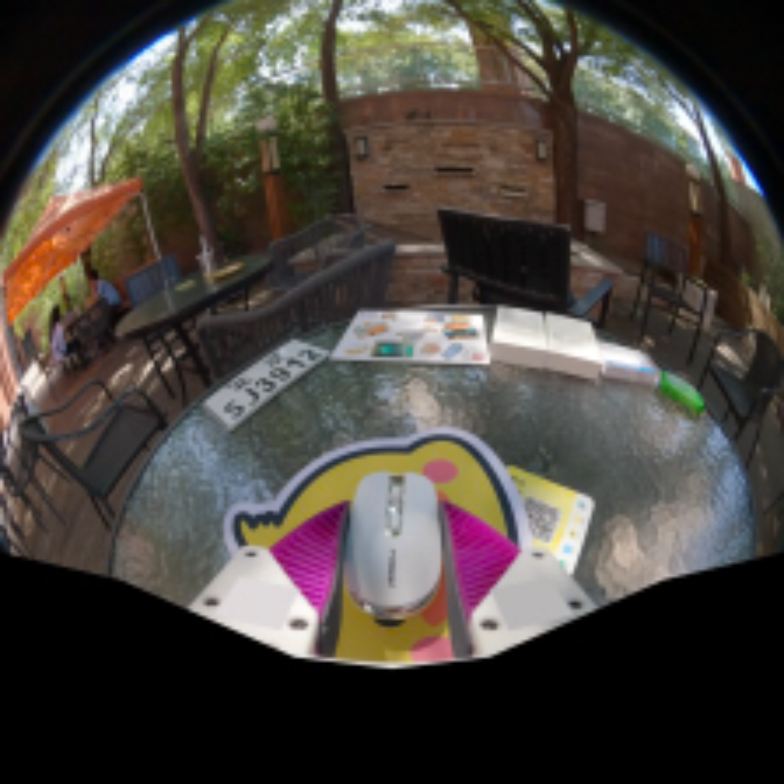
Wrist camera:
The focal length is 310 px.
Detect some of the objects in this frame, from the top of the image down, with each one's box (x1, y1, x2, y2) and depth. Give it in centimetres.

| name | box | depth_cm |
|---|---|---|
| black metal chair | [438, 206, 612, 326] | 81.1 |
| black metal chair | [270, 214, 364, 294] | 201.9 |
| black metal chair | [196, 242, 396, 378] | 68.9 |
| dark patio table | [116, 252, 270, 385] | 79.2 |
| white license plate | [203, 340, 329, 430] | 37.0 |
| dark patio table | [108, 360, 756, 606] | 23.8 |
| yellow cartoon mat | [224, 427, 532, 662] | 25.1 |
| yellow QR code card | [508, 466, 595, 574] | 20.5 |

